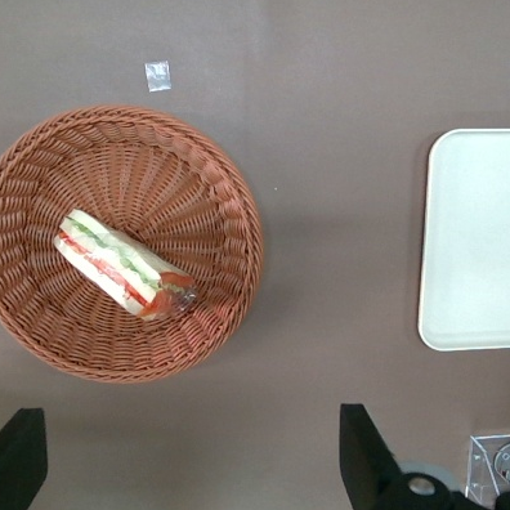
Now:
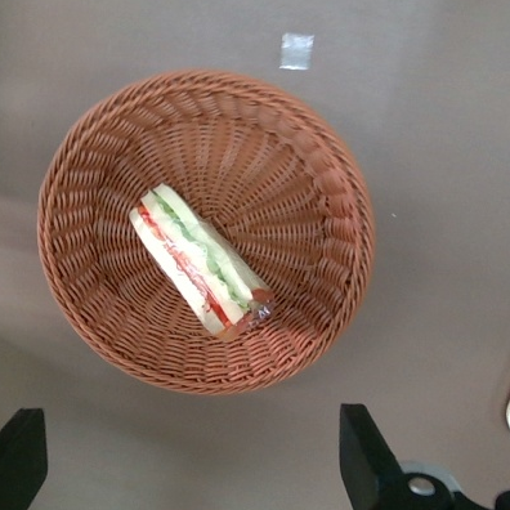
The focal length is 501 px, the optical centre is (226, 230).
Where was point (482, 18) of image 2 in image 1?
[297, 16]
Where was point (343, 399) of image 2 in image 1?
[281, 357]
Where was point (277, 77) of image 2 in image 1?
[149, 100]
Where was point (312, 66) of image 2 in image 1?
[174, 84]
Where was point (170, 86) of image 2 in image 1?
[57, 127]
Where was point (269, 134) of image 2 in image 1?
[153, 147]
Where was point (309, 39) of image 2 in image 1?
[166, 63]
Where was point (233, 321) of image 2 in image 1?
[150, 300]
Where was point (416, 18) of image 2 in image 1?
[246, 27]
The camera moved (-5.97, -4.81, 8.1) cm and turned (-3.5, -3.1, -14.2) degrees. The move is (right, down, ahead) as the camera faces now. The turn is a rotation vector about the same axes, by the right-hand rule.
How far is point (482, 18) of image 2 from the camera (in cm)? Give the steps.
Match in image 1: (297, 16)
Lens distortion: small
Corrected for the turn = (297, 16) rotated by (3.5, 3.1, 14.2) degrees = (383, 5)
Disparity in x = 383 - 482 = -99 px
Pixels from centre = 383 - 226 = 157 px
Depth = (focal length * move right - pixels from centre * move ahead) / disparity = (501 * (-5.97) - 157 * 8.1) / (-99) = (-2990.97 - 1271.7) / (-99) = -4262.67 / (-99) = 43.1 cm
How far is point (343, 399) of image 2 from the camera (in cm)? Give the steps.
Match in image 1: (281, 357)
Lens distortion: small
Corrected for the turn = (281, 357) rotated by (3.5, 3.1, 14.2) degrees = (278, 339)
Disparity in x = 278 - 343 = -65 px
Pixels from centre = 278 - 226 = 52 px
Depth = (focal length * move right - pixels from centre * move ahead) / disparity = (501 * (-5.97) - 52 * 8.1) / (-65) = (-2990.97 - 421.2) / (-65) = -3412.17 / (-65) = 52.5 cm
